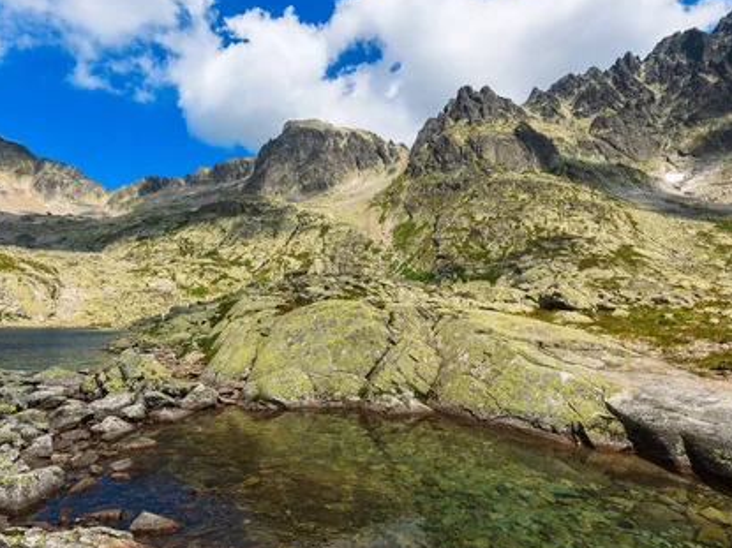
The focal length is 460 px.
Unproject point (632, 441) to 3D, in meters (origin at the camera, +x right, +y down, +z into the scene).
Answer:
(14.87, 9.44, 26.68)

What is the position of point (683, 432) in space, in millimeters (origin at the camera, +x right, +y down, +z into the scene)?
(15965, 8048, 24105)

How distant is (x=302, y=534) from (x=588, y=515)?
11.3m

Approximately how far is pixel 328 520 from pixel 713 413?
65.6 feet

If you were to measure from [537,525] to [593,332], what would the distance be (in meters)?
34.1

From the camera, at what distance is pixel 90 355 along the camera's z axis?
7354 cm

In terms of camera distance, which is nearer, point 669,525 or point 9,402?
point 669,525

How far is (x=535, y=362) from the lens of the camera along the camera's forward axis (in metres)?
32.3

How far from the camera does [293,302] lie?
57.4 meters

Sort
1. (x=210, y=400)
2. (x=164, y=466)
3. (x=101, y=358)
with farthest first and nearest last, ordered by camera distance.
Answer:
(x=101, y=358) > (x=210, y=400) > (x=164, y=466)

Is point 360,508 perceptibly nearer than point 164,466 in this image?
Yes

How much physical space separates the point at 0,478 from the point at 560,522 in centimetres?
2238

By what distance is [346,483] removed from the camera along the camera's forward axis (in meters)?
21.5

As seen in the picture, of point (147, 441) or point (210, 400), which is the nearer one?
point (147, 441)

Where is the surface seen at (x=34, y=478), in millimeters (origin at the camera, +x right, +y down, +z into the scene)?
(-14025, 8660, 19090)

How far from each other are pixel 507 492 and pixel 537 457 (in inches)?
223

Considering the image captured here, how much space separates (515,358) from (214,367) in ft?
89.1

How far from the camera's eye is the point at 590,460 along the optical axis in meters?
25.2

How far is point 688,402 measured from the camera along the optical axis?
25.7 meters

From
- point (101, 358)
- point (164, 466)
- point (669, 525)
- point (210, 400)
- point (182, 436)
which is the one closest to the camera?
point (669, 525)

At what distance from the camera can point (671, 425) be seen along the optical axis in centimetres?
2474

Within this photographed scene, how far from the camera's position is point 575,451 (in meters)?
26.5

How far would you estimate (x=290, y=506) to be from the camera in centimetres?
1889
